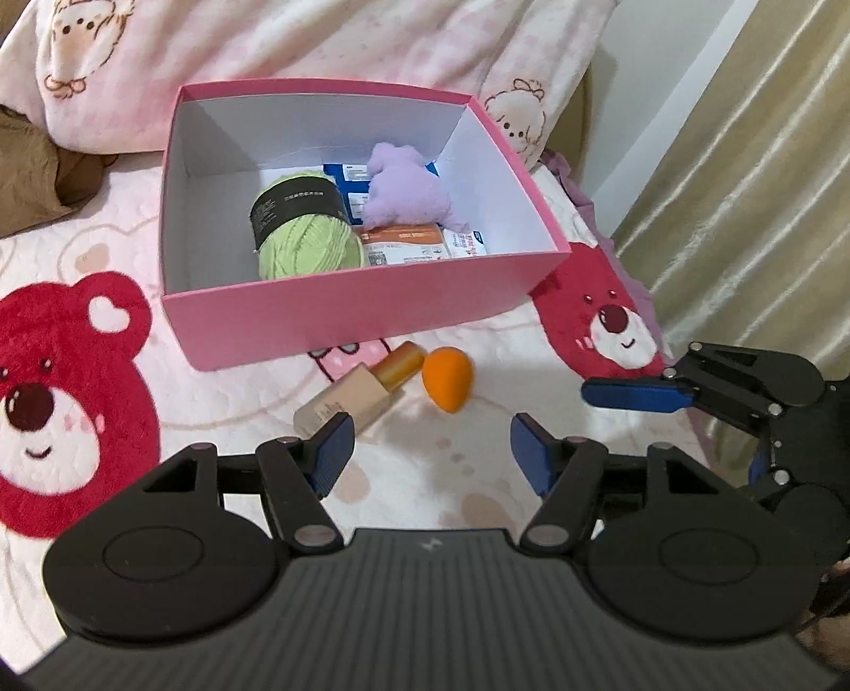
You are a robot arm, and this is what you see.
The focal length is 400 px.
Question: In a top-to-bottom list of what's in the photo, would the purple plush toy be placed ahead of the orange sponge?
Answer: yes

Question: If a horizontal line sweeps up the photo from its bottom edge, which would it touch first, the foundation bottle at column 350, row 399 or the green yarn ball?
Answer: the foundation bottle

